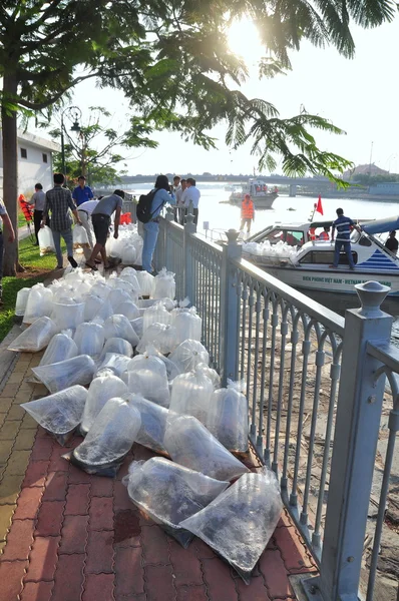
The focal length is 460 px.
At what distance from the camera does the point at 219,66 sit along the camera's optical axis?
4117mm

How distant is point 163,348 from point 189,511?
2.26m

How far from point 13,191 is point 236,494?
7.44 metres

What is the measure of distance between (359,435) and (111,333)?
3350 mm

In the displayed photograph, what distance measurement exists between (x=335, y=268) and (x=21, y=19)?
35.5ft

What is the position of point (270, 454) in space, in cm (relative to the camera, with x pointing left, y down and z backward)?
(-46, 99, -298)

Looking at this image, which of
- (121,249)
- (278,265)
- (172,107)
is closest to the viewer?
(172,107)

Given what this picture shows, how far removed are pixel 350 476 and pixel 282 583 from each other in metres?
0.75

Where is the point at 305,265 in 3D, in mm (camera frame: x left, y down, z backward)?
(-3259, -1066, -14227)

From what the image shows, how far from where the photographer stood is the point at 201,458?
269 cm

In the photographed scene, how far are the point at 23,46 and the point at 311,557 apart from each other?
6356 mm

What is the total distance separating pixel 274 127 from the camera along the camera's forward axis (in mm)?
3471

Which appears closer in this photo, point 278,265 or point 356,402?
point 356,402

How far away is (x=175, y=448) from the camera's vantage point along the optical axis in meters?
2.79

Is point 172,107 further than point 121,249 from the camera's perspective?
No

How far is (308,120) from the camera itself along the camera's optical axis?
3.38 metres

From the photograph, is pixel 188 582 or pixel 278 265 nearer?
pixel 188 582

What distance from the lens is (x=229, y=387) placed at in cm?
310

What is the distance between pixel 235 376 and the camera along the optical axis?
364cm

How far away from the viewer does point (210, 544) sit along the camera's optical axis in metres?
2.18

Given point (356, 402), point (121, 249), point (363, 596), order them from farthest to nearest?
point (121, 249), point (363, 596), point (356, 402)

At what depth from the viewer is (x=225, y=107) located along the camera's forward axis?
12.5 feet

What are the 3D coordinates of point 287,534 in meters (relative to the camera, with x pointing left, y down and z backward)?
(-0.45, 1.20, -2.36)
